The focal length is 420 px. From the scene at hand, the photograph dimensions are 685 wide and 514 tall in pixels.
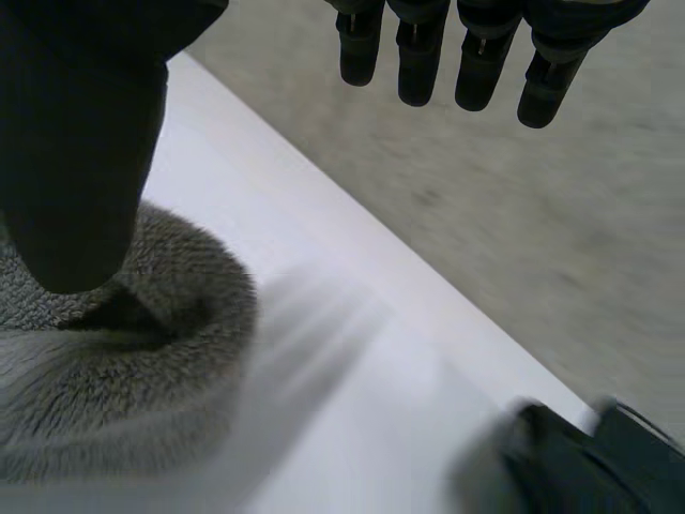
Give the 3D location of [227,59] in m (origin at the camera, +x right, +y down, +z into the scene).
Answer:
(-0.170, -0.297, 0.642)

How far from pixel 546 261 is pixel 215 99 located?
49.5 centimetres

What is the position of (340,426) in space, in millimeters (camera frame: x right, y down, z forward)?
(1, 114, 278)

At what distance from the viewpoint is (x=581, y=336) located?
1.780ft

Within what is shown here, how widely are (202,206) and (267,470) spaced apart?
0.787 ft

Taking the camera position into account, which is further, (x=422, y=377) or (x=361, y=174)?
(x=361, y=174)

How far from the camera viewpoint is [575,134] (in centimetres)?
48.6

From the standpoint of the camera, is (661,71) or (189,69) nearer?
(661,71)

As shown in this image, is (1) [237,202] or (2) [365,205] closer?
(1) [237,202]

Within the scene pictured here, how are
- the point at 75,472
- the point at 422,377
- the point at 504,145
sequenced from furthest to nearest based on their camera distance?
the point at 504,145, the point at 422,377, the point at 75,472

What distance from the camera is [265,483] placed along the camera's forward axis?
0.726ft

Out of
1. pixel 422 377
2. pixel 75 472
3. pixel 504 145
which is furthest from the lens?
pixel 504 145

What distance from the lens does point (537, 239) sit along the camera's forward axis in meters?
0.533

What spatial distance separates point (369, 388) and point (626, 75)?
0.432m

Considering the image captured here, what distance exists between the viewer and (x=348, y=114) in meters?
0.590

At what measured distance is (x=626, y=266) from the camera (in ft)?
1.646

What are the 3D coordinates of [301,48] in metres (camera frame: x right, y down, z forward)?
(-0.053, -0.288, 0.590)

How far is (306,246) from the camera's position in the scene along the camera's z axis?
436 millimetres

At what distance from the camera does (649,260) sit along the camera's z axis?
491mm

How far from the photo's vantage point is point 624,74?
0.452m

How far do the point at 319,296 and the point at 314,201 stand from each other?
0.177 meters

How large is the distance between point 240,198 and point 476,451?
0.315m

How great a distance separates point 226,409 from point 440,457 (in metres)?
0.166
